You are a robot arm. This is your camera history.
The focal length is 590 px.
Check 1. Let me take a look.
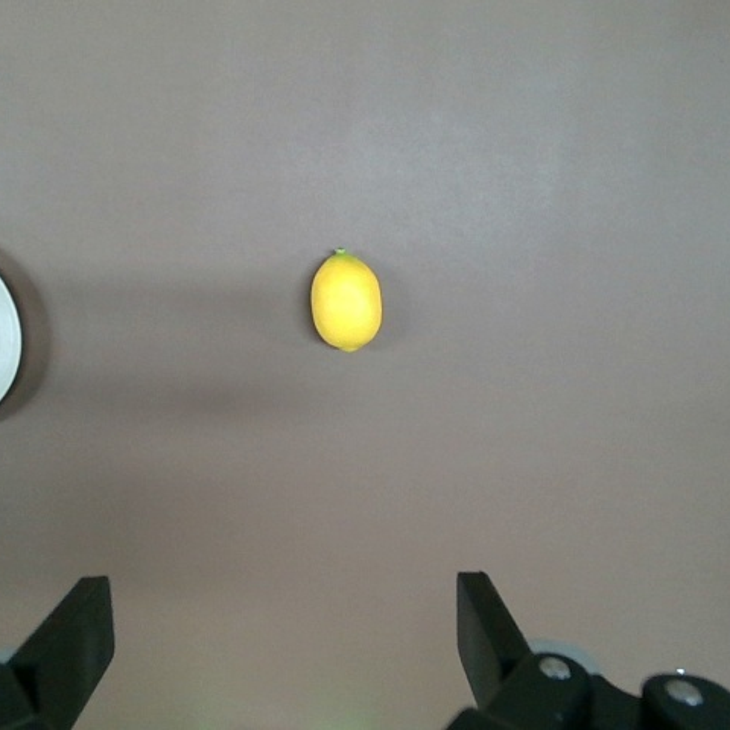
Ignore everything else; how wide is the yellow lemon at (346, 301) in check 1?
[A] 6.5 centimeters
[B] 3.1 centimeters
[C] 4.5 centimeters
[A] 6.5 centimeters
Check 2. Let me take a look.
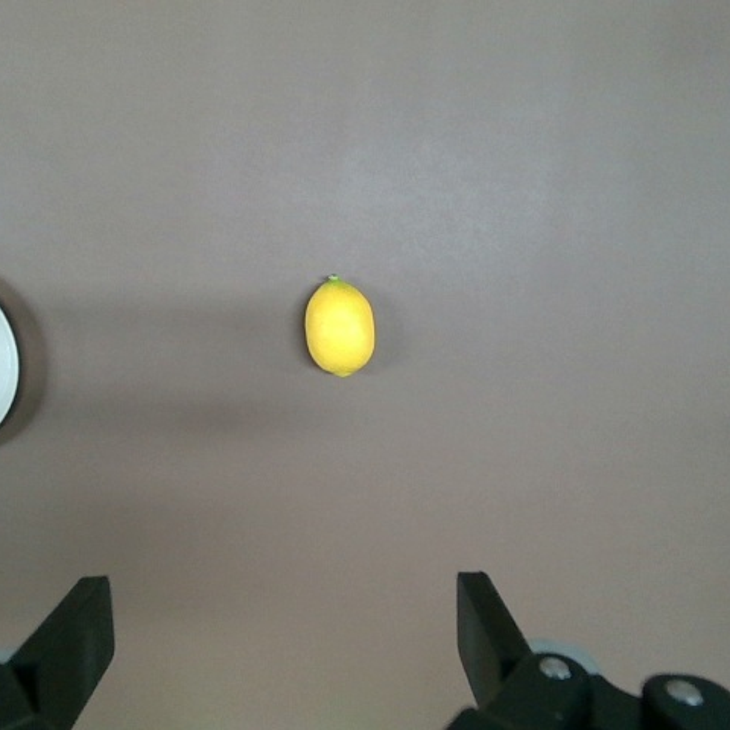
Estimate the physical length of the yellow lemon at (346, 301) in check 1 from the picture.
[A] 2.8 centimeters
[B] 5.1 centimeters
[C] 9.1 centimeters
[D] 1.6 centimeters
[C] 9.1 centimeters
